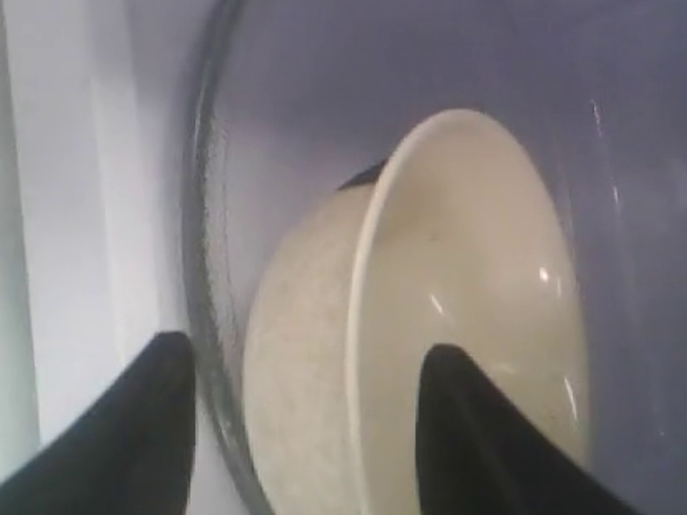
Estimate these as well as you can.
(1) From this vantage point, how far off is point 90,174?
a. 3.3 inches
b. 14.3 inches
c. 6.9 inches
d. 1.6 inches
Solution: c. 6.9 inches
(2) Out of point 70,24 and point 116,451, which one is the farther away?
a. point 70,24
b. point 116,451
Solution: a. point 70,24
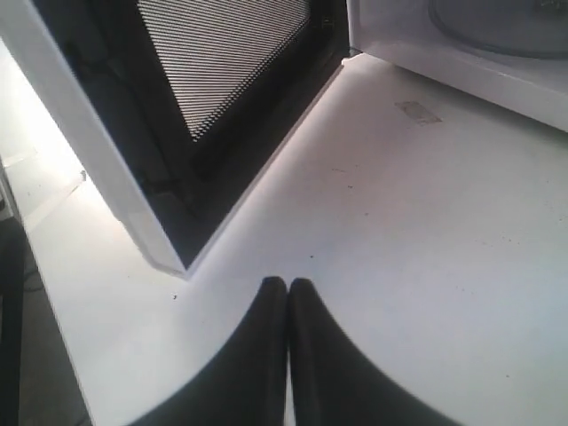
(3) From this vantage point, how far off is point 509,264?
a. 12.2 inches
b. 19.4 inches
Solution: a. 12.2 inches
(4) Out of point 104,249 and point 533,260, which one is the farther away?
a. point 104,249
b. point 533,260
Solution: a. point 104,249
